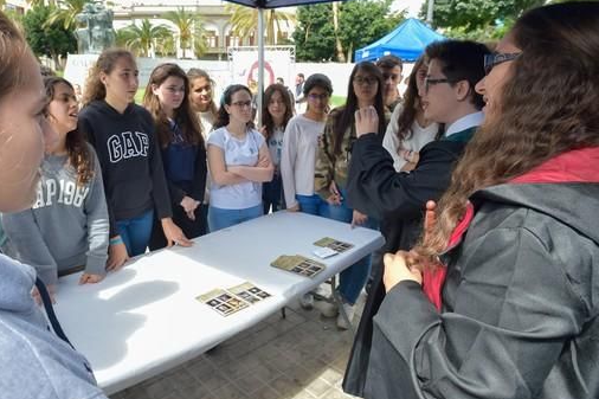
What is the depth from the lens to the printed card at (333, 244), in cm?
249.4
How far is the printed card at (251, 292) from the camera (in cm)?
188.5
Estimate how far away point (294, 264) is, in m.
2.166
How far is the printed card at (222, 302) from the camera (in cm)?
179.4
